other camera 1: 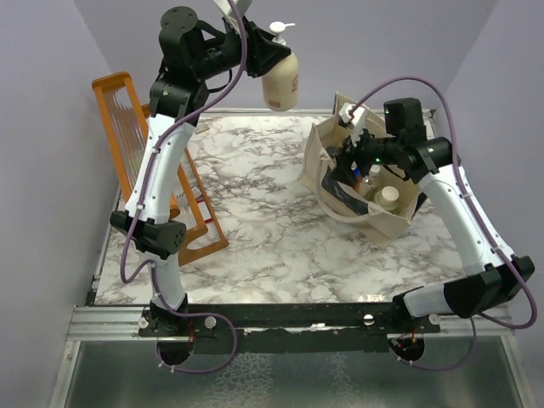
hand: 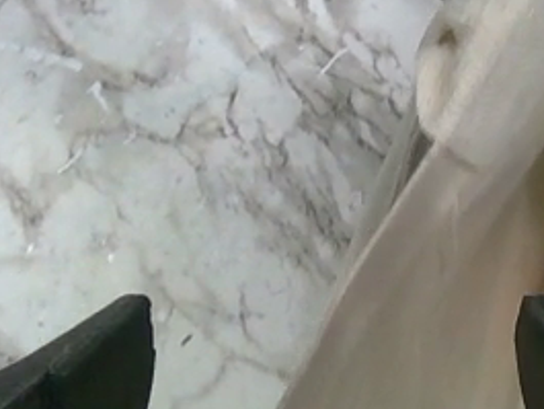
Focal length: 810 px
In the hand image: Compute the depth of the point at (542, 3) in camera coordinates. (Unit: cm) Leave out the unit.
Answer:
16.5
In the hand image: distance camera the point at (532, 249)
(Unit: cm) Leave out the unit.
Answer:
38.9
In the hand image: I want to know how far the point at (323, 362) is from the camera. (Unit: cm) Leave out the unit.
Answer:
17.7
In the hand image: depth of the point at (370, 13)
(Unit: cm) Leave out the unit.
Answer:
45.8
